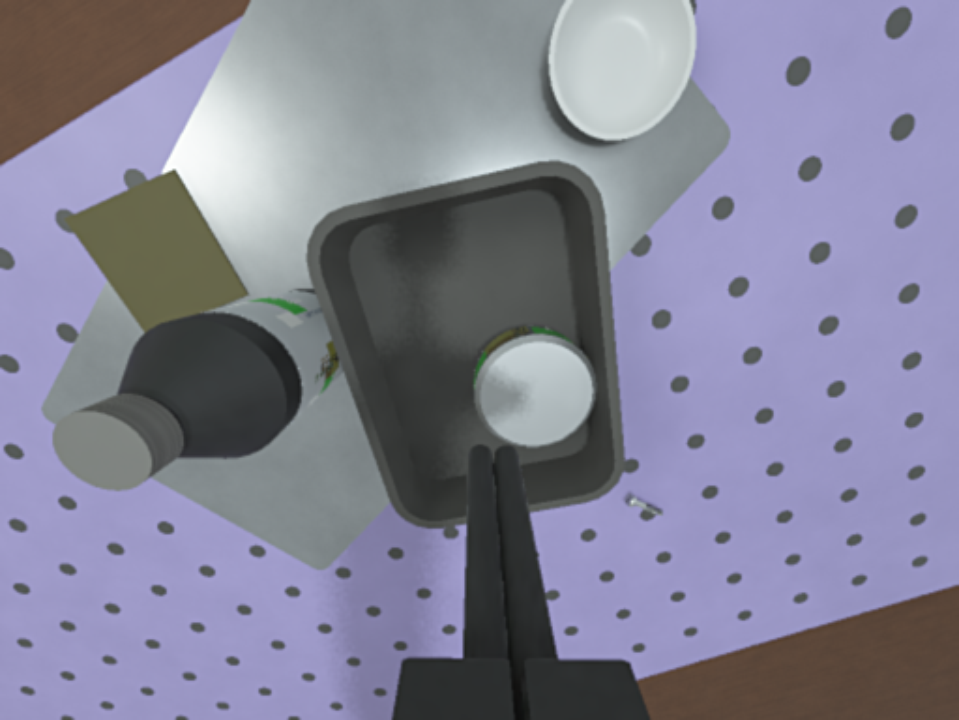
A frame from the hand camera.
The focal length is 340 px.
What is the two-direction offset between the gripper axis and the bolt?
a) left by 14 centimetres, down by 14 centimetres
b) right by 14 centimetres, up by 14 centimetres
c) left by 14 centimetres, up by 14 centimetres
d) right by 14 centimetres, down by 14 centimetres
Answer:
d)
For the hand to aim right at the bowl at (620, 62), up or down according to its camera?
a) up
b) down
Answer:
a)
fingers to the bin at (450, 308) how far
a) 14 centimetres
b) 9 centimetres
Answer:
a)
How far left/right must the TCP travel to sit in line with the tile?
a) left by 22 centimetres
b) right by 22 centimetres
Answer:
a)
